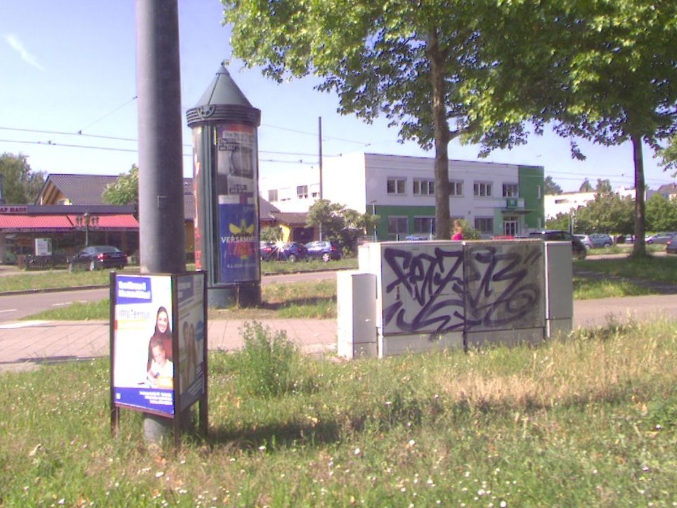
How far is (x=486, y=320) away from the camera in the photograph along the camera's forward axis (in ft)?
29.1

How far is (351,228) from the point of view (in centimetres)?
5150

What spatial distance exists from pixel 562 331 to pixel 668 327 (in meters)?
2.19

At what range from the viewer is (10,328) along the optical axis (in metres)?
12.7

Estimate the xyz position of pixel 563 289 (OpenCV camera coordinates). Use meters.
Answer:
(2.96, 0.44, 9.18)

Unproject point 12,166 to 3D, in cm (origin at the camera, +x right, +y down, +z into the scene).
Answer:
(-3796, -973, 7839)

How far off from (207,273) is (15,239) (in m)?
54.8

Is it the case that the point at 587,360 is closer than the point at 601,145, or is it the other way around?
the point at 587,360

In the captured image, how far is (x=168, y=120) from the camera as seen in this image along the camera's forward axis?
4529 millimetres

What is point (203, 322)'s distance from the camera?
16.2 ft

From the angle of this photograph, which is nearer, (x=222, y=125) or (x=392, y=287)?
(x=392, y=287)

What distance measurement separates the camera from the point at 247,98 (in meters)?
15.7

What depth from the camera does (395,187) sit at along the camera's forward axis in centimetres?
6904

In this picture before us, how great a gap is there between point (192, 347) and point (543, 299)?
5.79 meters

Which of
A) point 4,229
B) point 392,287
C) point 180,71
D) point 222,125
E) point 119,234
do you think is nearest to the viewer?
point 180,71

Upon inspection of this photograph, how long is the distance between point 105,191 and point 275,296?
3876cm

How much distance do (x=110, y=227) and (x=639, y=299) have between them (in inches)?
1528

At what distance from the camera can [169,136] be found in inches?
179

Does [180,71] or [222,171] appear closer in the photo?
[180,71]

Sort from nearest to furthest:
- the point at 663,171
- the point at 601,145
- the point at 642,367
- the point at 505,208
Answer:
1. the point at 642,367
2. the point at 601,145
3. the point at 663,171
4. the point at 505,208

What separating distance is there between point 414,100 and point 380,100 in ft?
10.4

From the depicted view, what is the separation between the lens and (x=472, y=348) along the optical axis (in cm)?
881

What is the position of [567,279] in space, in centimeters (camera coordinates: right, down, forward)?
(302, 32, 919)
